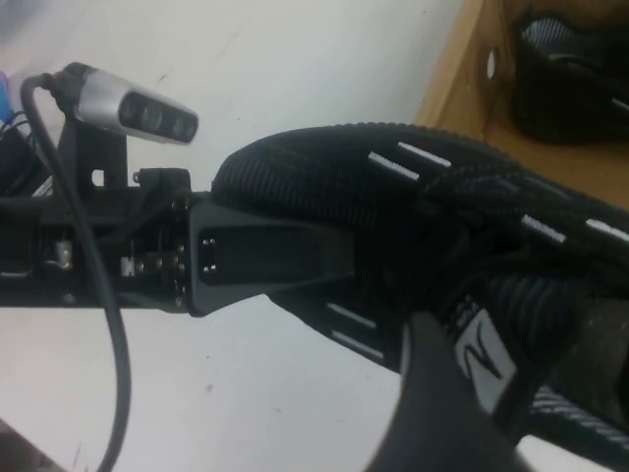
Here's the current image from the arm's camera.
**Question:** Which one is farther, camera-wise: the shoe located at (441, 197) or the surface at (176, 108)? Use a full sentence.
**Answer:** Looking at the shoe located at (441, 197) and the surface at (176, 108), the one further back is the surface at (176, 108).

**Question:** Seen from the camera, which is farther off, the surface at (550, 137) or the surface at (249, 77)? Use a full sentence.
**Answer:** Between the surface at (249, 77) and the surface at (550, 137), the one that lies farther from the camera is the surface at (249, 77).

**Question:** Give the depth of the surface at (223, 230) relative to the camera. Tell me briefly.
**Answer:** The surface at (223, 230) sits 260 mm from the camera.

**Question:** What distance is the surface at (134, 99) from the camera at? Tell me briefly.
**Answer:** The surface at (134, 99) sits 277 mm from the camera.

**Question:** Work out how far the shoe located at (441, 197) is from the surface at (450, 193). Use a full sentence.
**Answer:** The shoe located at (441, 197) and the surface at (450, 193) sit about 4 mm from each other.

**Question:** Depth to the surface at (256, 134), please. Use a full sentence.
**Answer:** The surface at (256, 134) lies at roughly 677 mm from the camera.

